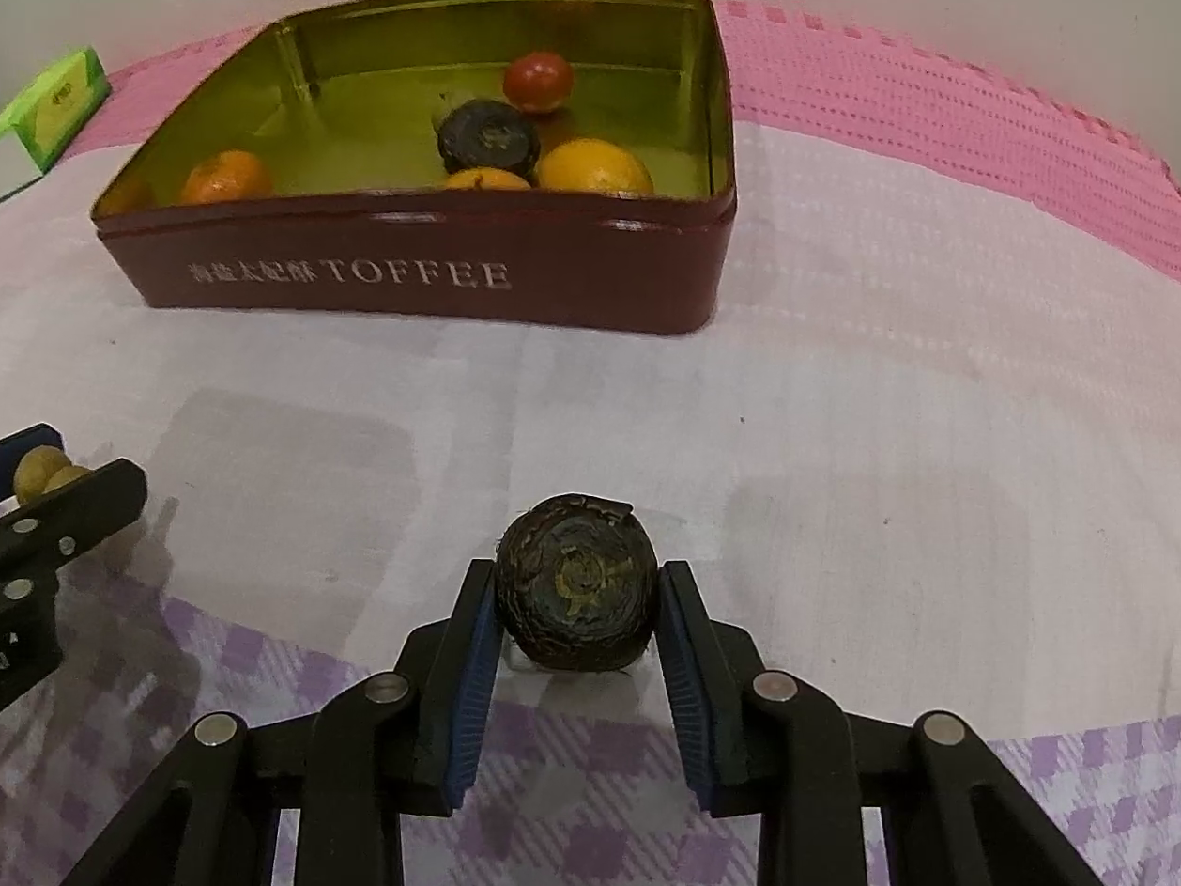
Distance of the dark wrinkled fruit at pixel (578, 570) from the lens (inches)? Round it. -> 4 in
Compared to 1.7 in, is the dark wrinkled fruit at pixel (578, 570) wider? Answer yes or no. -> no
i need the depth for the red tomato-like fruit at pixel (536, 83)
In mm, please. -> 215 mm
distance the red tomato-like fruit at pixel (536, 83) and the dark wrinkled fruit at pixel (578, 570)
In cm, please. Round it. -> 21 cm
